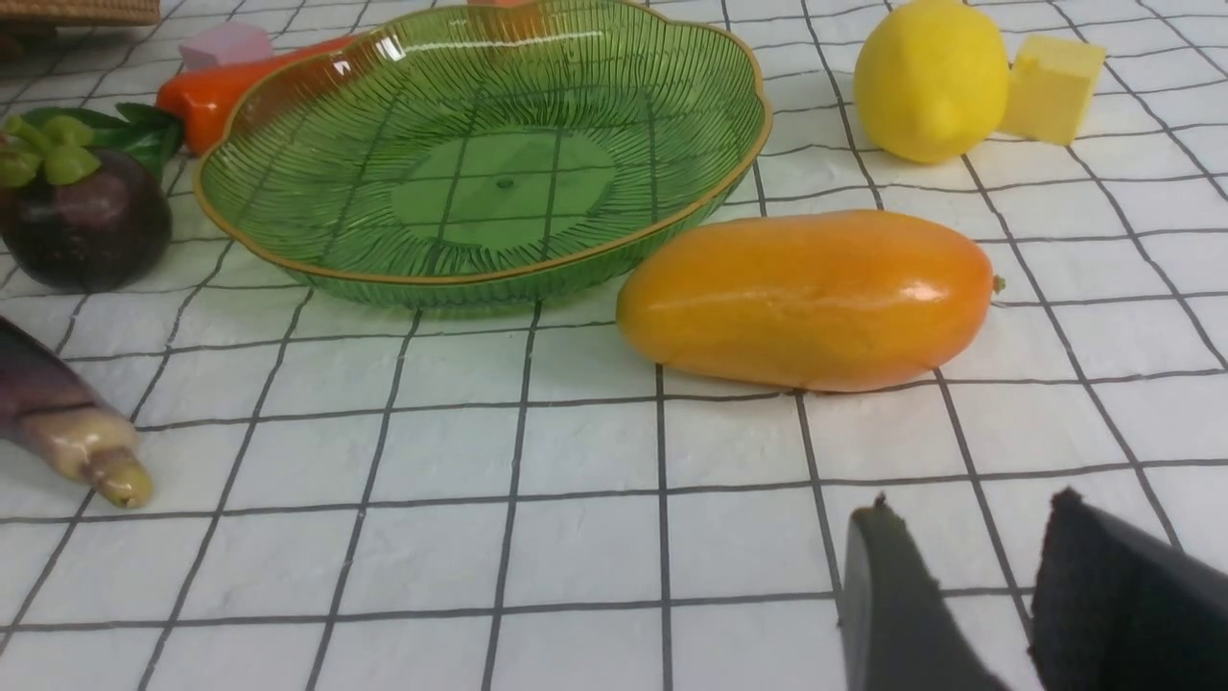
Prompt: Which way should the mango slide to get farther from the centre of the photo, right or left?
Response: right

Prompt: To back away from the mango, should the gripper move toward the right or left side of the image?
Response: left

